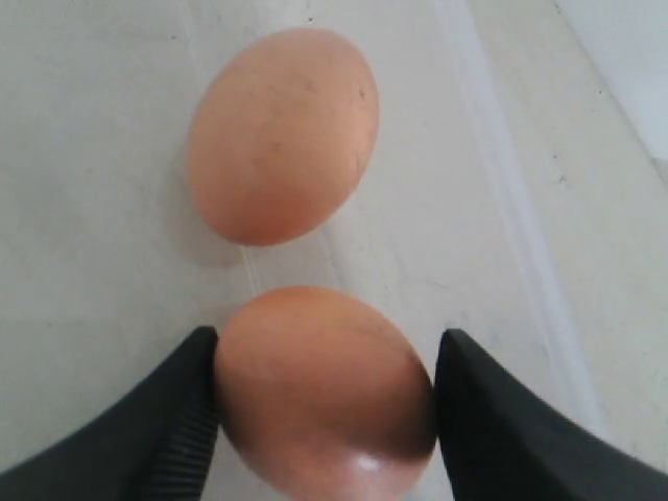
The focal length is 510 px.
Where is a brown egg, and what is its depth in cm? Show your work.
Location: (324, 388)
Opposite edges: (217, 394), (431, 394)
Size in pixels = 431 − 217 = 214 px
Real size ≈ 3.6 cm
Distance = focal length × real size ÷ size in pixels = 510 × 3.6 ÷ 214 = 8.6 cm
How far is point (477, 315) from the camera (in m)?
0.169
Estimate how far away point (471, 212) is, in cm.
17.8
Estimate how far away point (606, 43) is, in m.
0.235
